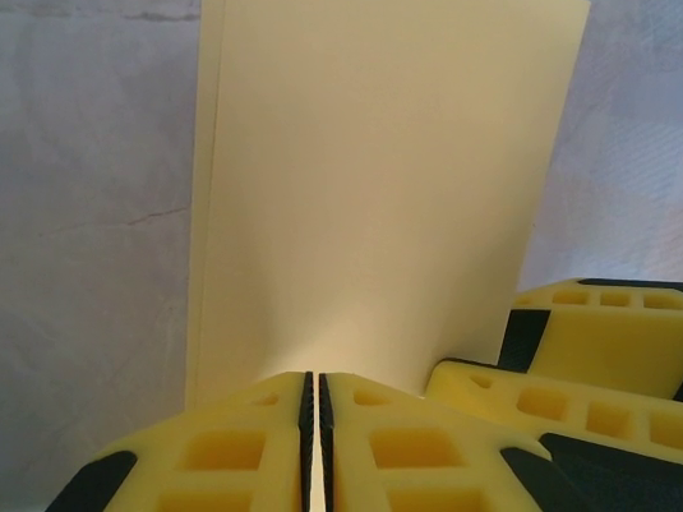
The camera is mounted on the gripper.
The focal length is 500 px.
### What's the z-distance of the paper near (393,84) from the camera in inches? Return JSON.
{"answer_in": 3.8}

### Follow the gripper's pointing line: does it get within 1 inch of the paper near (393,84)? Return JSON.
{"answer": false}

